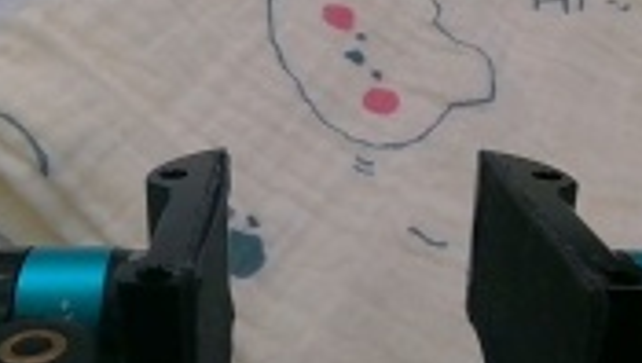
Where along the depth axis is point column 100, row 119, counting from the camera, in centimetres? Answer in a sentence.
The distance between the lens and point column 100, row 119 is 14.6 centimetres.
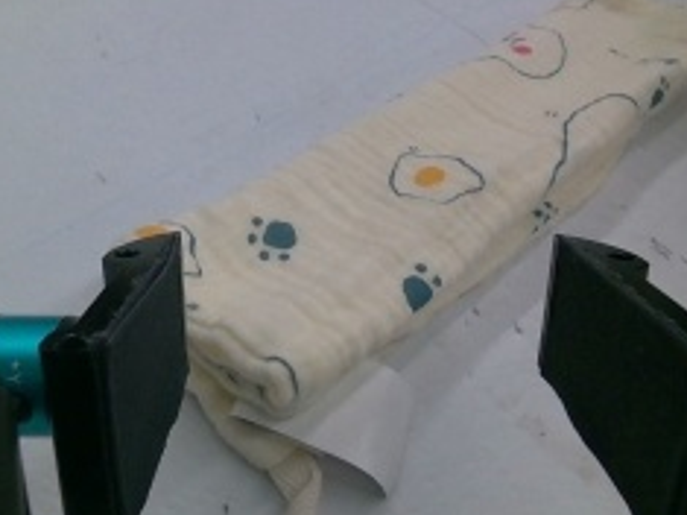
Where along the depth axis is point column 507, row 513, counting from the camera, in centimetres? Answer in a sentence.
The distance between the lens and point column 507, row 513 is 16.7 centimetres.
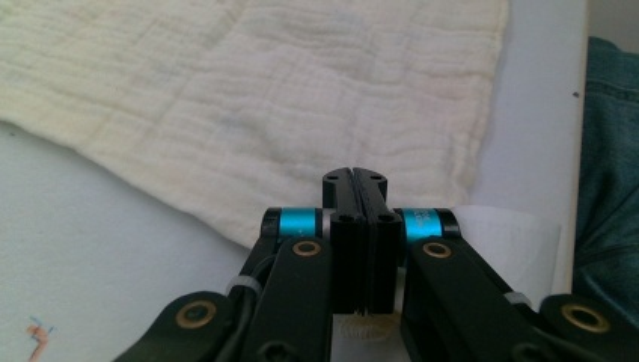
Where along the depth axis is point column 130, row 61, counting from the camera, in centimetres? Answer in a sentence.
The distance between the lens and point column 130, row 61 is 16.2 centimetres.
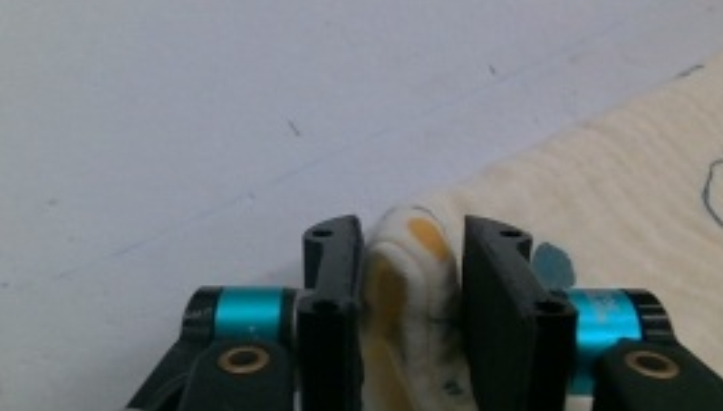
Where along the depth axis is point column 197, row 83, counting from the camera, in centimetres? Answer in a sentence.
The distance between the lens and point column 197, row 83 is 15.9 centimetres.
